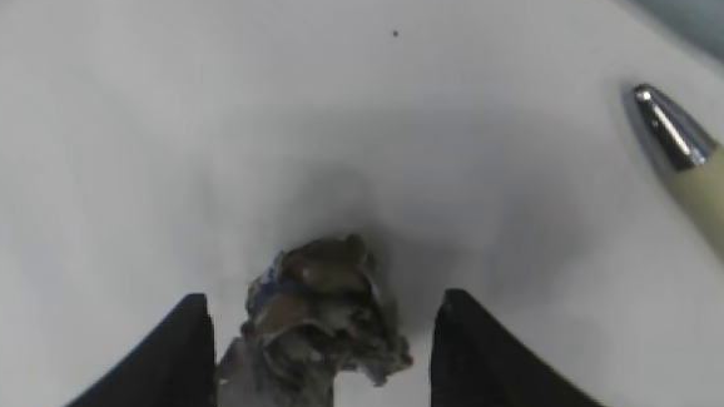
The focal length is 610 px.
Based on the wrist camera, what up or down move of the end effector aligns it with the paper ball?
0.2 centimeters down
